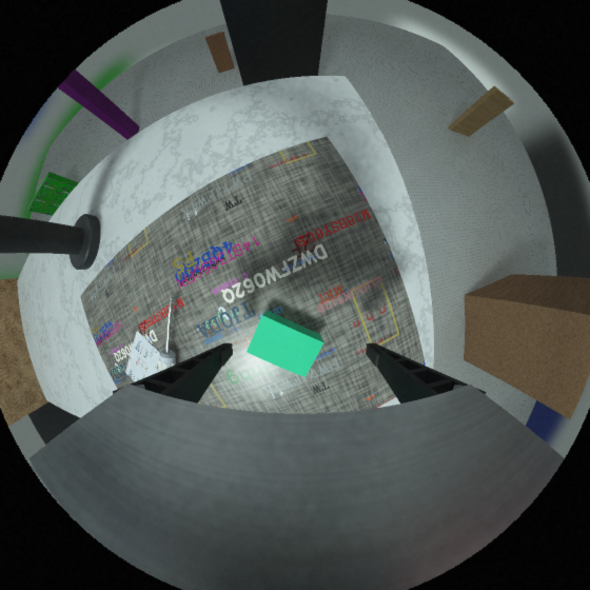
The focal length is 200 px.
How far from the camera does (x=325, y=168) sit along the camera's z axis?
179mm

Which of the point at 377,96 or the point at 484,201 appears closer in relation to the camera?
the point at 377,96

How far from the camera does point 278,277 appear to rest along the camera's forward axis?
189 mm

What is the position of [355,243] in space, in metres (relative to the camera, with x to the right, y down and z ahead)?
(0.061, -0.051, 0.187)

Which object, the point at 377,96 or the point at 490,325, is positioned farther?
the point at 377,96

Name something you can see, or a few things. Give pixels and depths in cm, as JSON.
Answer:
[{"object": "card", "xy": [142, 359], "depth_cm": 19.7}, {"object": "block", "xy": [284, 343], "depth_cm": 16.8}]

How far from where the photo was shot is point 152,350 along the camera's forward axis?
0.641ft

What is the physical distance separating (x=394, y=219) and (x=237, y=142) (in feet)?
0.663

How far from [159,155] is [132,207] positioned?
0.080 metres

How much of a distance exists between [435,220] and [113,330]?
5.101ft

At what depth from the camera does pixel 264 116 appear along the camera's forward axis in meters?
0.172

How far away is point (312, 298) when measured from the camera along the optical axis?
0.628ft

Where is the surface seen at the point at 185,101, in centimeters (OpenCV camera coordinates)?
(-94.0, -166.6, 90.0)

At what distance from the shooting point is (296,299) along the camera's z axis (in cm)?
19.1

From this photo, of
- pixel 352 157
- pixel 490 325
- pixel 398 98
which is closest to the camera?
pixel 352 157

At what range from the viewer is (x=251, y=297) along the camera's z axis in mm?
191

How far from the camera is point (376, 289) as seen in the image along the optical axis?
191 millimetres

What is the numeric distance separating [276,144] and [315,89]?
0.432 ft
